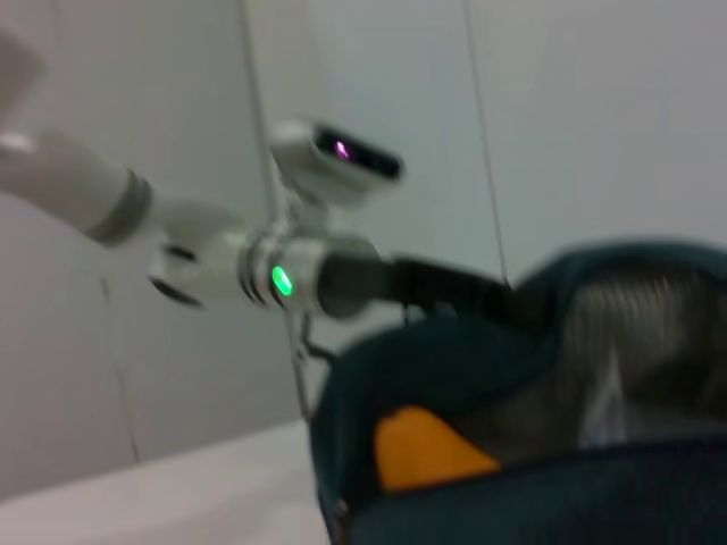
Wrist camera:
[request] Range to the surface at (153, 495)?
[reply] 0.71 m
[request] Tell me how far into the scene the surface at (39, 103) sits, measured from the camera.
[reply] 1.34 m
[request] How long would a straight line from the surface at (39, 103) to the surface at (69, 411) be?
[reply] 0.62 m
